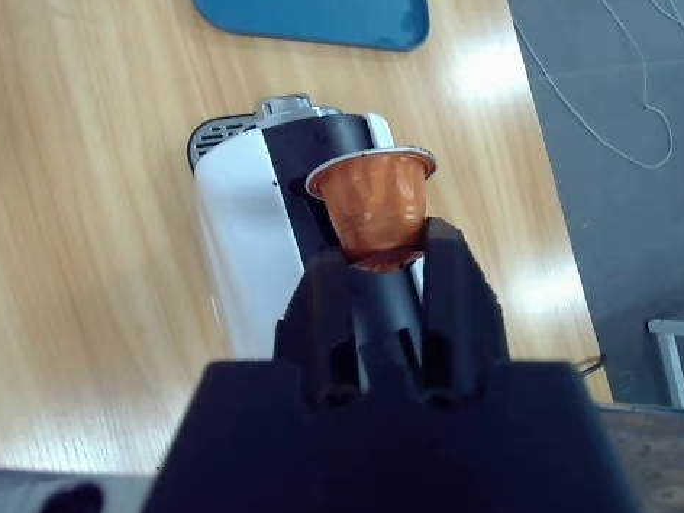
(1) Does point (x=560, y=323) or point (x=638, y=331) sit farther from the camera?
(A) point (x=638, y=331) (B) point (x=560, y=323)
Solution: (A) point (x=638, y=331)
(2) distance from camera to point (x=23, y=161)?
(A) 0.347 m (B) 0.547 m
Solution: (A) 0.347 m
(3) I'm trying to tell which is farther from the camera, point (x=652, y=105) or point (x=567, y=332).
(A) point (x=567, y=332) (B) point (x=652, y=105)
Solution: (B) point (x=652, y=105)
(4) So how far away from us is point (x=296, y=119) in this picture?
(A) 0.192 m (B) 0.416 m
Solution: (A) 0.192 m
